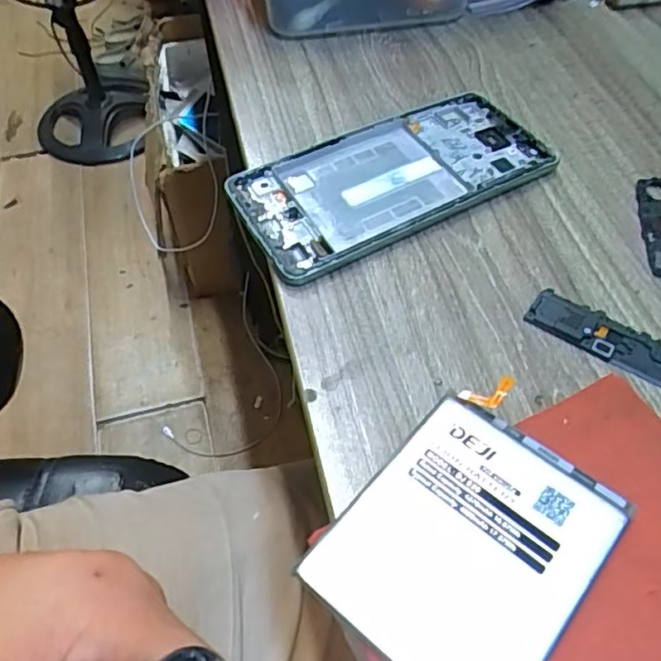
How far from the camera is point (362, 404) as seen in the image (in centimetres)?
24.1

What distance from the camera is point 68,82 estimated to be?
1618mm

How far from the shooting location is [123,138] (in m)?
1.480

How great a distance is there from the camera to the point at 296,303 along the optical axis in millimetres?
271

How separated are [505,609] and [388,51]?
1.067 ft

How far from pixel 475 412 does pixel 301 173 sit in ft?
0.556

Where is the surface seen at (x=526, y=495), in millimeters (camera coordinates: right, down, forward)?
(55, 46, 173)

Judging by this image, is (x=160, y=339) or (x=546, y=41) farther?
(x=160, y=339)

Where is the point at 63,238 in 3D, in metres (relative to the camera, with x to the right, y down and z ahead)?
(-0.550, -0.190, 1.273)

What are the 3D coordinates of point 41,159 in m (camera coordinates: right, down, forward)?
(-0.679, -0.402, 1.453)

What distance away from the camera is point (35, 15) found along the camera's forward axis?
1.668 m

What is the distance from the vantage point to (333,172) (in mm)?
312

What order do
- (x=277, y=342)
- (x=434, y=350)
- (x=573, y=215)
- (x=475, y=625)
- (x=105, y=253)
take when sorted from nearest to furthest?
(x=475, y=625) → (x=434, y=350) → (x=573, y=215) → (x=277, y=342) → (x=105, y=253)

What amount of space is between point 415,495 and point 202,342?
1034mm

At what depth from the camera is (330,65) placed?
37.3 cm

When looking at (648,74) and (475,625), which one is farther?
(648,74)

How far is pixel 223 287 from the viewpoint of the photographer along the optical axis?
1140 mm

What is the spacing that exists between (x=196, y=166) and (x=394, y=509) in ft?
2.844

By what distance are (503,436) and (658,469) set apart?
0.156 ft

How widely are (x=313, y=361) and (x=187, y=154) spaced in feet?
2.744

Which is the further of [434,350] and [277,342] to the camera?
[277,342]

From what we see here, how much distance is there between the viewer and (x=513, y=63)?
0.369 meters

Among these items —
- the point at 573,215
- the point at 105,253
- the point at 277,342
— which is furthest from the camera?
the point at 105,253
